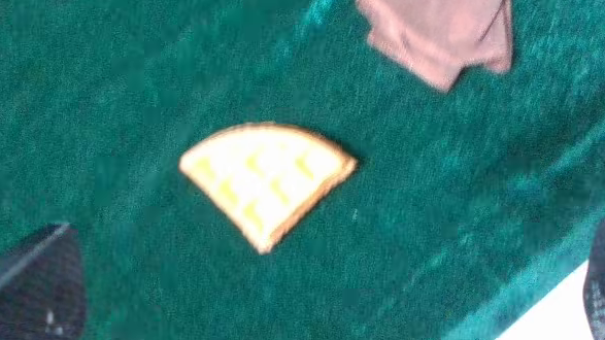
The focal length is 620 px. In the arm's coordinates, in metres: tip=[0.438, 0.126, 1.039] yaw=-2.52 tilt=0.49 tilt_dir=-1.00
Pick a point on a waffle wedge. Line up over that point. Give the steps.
Waffle wedge: at (268, 179)
Spot straight below the gripper: (306, 194)
Error right in the image ≈ -0.025 m
Error up in the image ≈ 0.009 m
Image right, in the arm's axes = (cos(yaw), sin(yaw)) = (cos(-2.52), sin(-2.52)) = (-0.813, -0.582)
Image up, in the arm's axes = (-sin(yaw), cos(yaw)) = (0.582, -0.813)
Move = error right × image right + error up × image up = -0.025 × (-0.813, -0.582) + 0.009 × (0.582, -0.813) = (0.026, 0.007) m
New position = tip + move = (0.438, 0.126) + (0.026, 0.007) = (0.464, 0.133) m
Length of the move = √(0.026² + 0.007²) = 0.027 m
Lined up before the move (within 0.02 m)? 0.027 ≥ 0.02, so no
